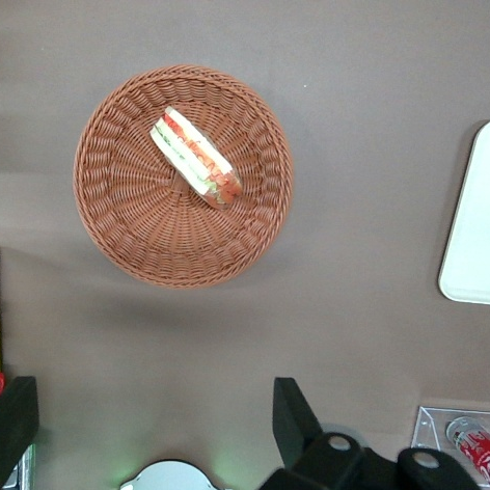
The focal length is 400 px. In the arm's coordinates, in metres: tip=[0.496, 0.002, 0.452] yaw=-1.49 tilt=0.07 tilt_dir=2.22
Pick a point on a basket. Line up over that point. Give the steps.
Basket: pixel (142, 215)
Spot straight below the gripper: (197, 229)
Gap right in the image ≈ -0.080 m
Gap up in the image ≈ 0.020 m
Image right, in the arm's axes = (cos(yaw), sin(yaw)) = (cos(-1.49), sin(-1.49)) = (0.081, -0.997)
Image up, in the arm's axes = (-sin(yaw), cos(yaw)) = (0.997, 0.081)
Move = gap right · image right + gap up · image up = -0.080 · (0.081, -0.997) + 0.020 · (0.997, 0.081) = (0.013, 0.081) m
Goal = tip + move = (0.496, 0.002) + (0.013, 0.081) = (0.509, 0.083) m
Distance to move = √(0.013² + 0.081²) = 0.082 m
Lined up already (within 0.02 m)? 0.082 ≥ 0.02, so no
